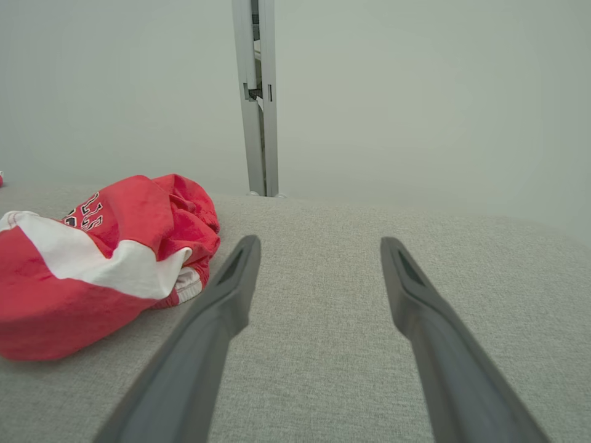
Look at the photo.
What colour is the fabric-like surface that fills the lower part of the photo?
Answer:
The surface is grey.
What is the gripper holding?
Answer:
Nothing
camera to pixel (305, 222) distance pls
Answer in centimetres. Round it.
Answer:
40
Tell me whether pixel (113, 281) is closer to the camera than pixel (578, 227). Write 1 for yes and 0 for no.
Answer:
1
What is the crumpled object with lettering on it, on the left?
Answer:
A piece of clothing
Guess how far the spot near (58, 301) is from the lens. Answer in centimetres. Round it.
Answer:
19
